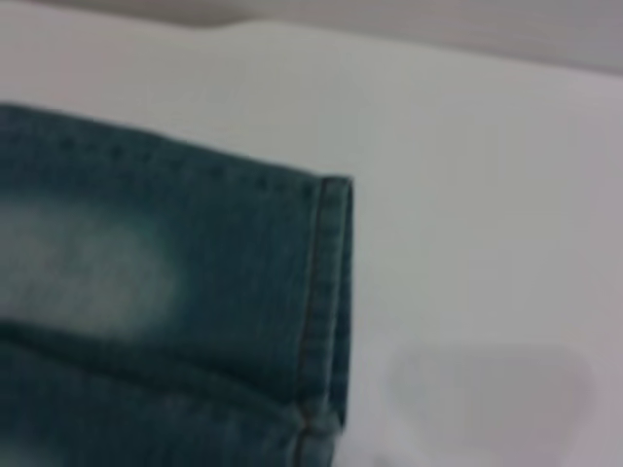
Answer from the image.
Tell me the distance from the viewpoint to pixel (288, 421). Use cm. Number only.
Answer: 26.6
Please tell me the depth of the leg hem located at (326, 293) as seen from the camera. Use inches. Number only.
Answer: 12.7
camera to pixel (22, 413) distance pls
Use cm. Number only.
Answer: 26.0
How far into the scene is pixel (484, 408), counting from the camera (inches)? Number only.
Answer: 11.9
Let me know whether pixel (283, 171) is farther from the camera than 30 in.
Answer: No
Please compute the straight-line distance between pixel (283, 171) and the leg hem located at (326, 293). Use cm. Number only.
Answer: 8.8
